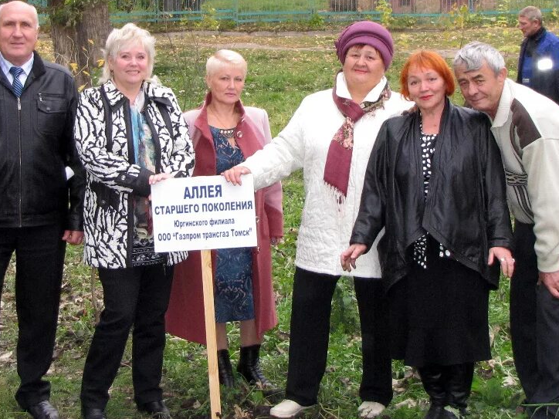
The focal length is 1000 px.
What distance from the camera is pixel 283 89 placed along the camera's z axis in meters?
18.8

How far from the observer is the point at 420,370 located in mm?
4884

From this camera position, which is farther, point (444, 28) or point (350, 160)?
point (444, 28)

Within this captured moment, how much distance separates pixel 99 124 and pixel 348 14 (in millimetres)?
29143

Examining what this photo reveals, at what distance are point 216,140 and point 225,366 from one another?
1.28 m

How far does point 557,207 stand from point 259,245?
1.77 metres

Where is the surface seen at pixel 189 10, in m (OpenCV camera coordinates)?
(-2.79, -6.18, 30.88)

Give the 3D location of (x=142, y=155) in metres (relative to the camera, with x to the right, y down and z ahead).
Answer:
(-0.68, -0.27, 4.98)

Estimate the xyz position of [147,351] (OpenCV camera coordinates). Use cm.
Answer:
(-69, 74, 526)

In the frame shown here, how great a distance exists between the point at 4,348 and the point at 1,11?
275cm

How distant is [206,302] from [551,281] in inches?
67.2

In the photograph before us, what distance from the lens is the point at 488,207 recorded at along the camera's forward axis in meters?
4.66

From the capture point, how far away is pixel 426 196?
4654mm

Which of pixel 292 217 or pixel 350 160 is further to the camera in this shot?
pixel 292 217

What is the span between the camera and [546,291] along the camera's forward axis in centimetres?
465

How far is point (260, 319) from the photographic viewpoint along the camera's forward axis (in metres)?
5.63

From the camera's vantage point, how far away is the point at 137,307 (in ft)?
17.0

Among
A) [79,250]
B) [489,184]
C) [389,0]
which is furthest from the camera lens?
[389,0]

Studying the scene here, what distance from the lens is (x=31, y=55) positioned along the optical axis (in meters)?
4.98

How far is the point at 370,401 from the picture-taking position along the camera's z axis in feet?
17.1

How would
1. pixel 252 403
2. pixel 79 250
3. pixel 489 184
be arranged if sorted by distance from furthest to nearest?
pixel 79 250 > pixel 252 403 > pixel 489 184

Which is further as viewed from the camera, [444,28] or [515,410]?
[444,28]

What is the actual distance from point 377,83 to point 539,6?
1162 inches
